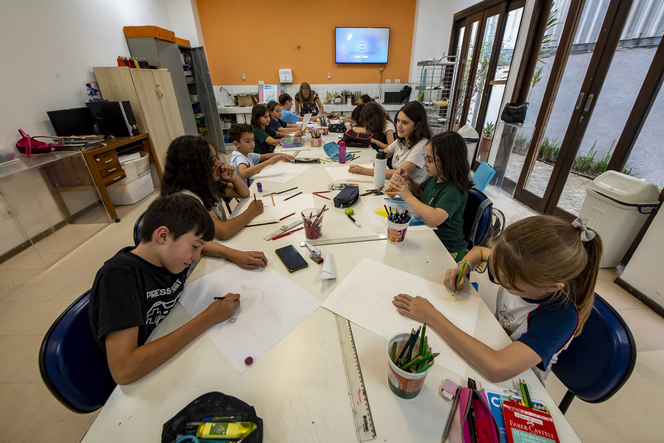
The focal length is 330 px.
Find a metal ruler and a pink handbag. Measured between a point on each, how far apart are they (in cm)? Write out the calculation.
Metal ruler: at (345, 240), depth ≈ 124.0 cm
Pink handbag: at (36, 144), depth ≈ 212.4 cm
Offset in the image plane ≈ 201.0 cm
Depth offset = 212.4 − 124.0 = 88.4 cm
Distance = √(offset in the image plane² + depth offset²) = √(201.0² + 88.4²) = 219.6 cm
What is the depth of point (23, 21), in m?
2.200
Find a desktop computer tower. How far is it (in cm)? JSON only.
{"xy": [114, 118], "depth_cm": 269.2}
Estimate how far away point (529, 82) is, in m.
2.698
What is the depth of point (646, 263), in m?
1.654
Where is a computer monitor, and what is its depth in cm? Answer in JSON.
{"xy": [72, 121], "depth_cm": 247.0}
